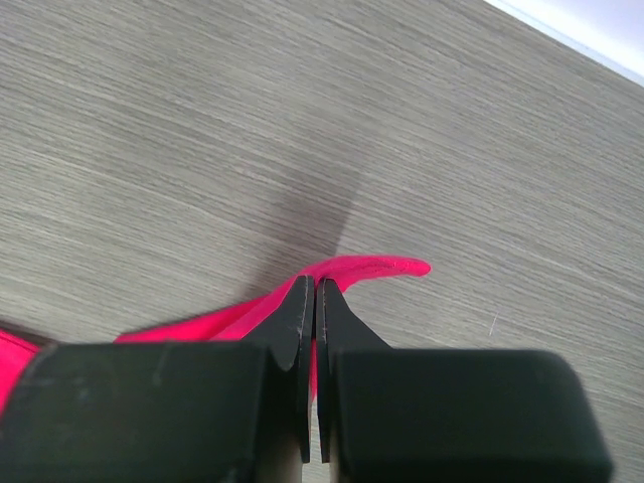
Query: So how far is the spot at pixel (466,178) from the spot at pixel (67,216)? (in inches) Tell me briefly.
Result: Between the spot at pixel (466,178) and the spot at pixel (67,216), the distance is 9.8 inches.
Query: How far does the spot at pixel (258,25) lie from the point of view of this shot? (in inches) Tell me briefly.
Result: In this image, the depth of the spot at pixel (258,25) is roughly 9.4 inches.
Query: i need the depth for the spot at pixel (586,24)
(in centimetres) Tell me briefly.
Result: From where the picture was taken, the spot at pixel (586,24) is about 27.1 centimetres away.
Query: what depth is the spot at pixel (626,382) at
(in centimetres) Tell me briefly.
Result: The camera is separated from the spot at pixel (626,382) by 29.9 centimetres.
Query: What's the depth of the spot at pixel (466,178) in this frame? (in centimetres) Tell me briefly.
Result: The spot at pixel (466,178) sits 26.8 centimetres from the camera.
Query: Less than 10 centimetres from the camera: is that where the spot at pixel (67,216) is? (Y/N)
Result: N
